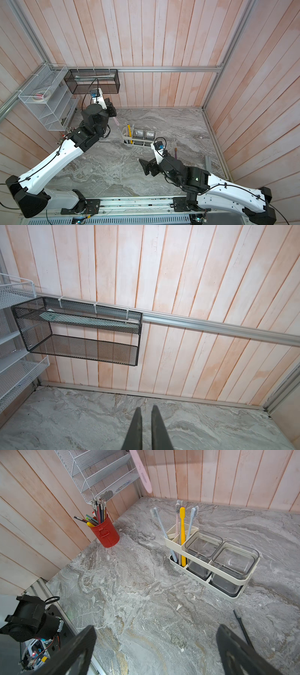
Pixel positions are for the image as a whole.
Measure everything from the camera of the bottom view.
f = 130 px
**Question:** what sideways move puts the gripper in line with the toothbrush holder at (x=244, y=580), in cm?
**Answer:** Close to 17.8 cm right.

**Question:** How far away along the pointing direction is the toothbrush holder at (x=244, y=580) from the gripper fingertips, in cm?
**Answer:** Approx. 15.3 cm.

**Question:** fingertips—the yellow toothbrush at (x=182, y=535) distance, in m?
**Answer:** About 0.287 m.

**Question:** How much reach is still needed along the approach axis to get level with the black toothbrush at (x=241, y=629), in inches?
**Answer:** I'd say 5.3 in.

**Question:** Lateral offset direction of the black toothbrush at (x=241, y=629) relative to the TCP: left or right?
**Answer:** The black toothbrush at (x=241, y=629)? right.

